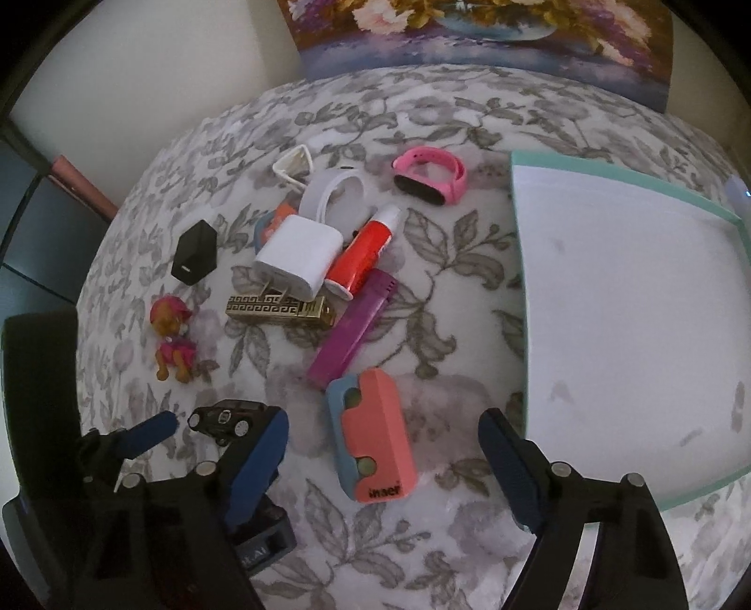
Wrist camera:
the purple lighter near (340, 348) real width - 1.9 cm.
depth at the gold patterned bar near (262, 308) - 18.3 cm.
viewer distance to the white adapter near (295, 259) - 15.4 cm.
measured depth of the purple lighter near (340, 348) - 17.1 cm.
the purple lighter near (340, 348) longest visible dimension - 8.0 cm.
